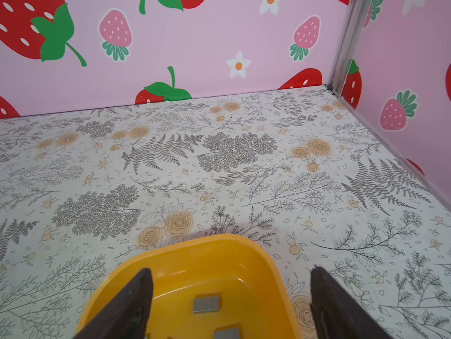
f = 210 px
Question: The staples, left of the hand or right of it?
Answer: left

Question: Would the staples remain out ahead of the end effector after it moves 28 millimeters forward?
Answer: yes

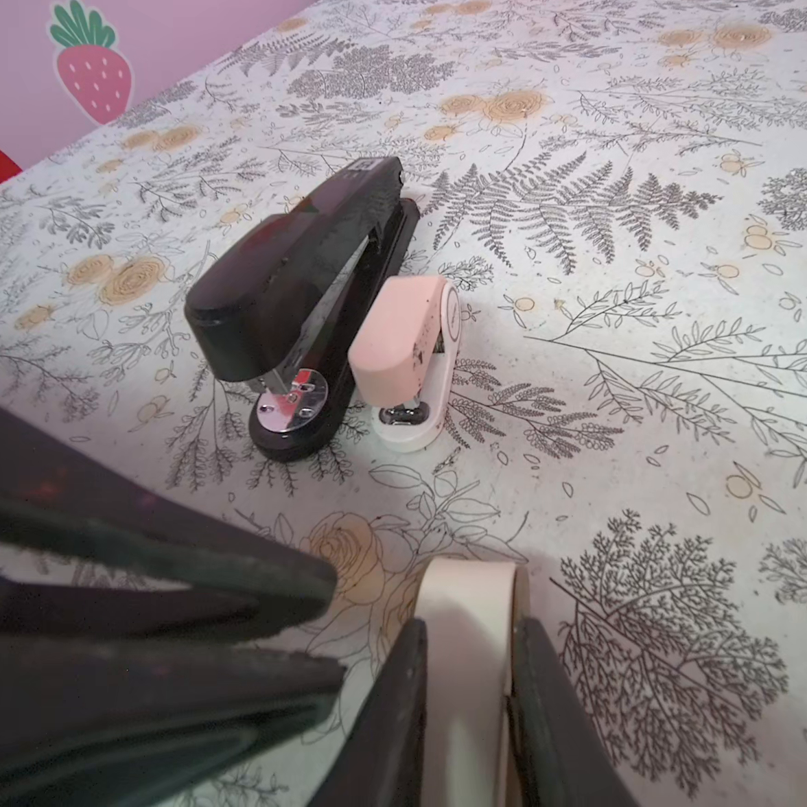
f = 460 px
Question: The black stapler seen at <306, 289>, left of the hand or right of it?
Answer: left

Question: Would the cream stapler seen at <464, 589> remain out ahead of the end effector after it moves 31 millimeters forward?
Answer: no

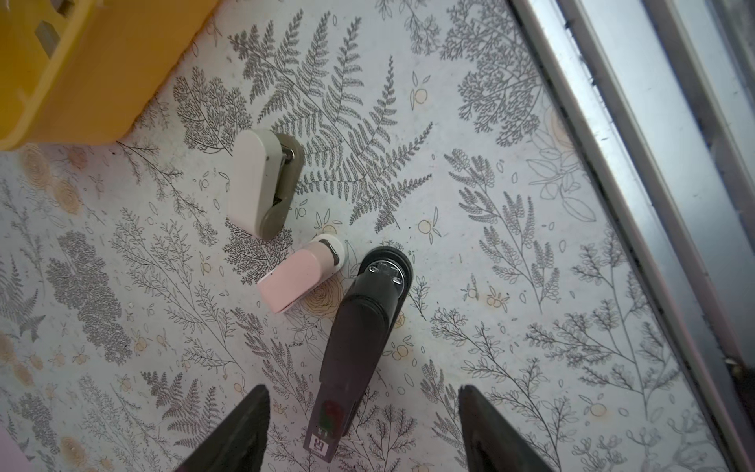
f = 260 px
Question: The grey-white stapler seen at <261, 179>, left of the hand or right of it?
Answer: left

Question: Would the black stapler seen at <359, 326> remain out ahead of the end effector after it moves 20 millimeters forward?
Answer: yes

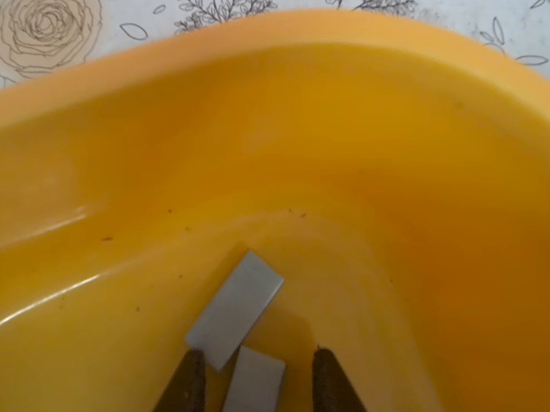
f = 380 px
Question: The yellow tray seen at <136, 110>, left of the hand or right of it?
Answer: left

